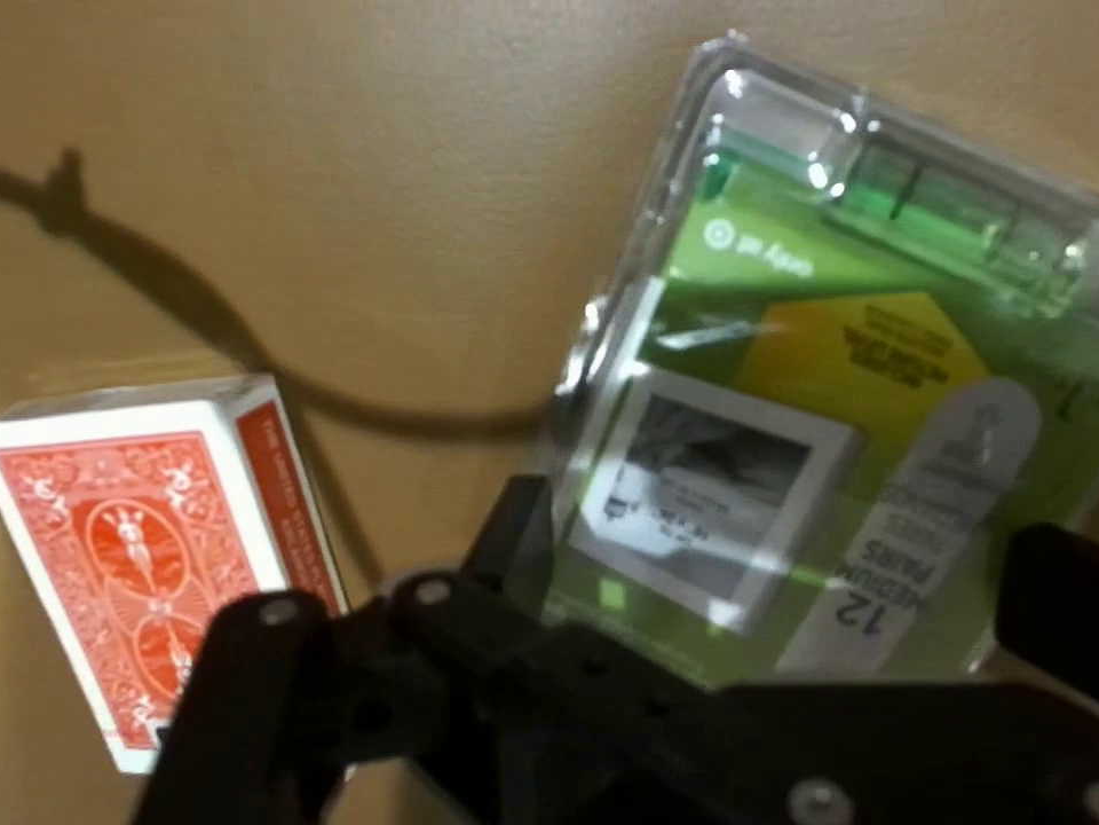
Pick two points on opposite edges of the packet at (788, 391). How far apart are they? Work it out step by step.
Actual size ~ 9.4 cm
Endpoints: (587, 306), (1081, 516)
Apparent size = sqrt((1081 - 587)**2 + (516 - 306)**2) = 537 px
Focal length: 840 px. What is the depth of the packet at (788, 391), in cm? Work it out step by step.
Distance = focal length * actual size / apparent size = 840 * 9.4 / 537 = 14.7 cm
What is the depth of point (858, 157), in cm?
14.0
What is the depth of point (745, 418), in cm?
15.2
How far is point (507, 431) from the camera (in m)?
0.181
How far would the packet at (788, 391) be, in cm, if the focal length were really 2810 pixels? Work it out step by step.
Distance = focal length * actual size / apparent size = 2810 * 9.4 / 537 = 49.2 cm
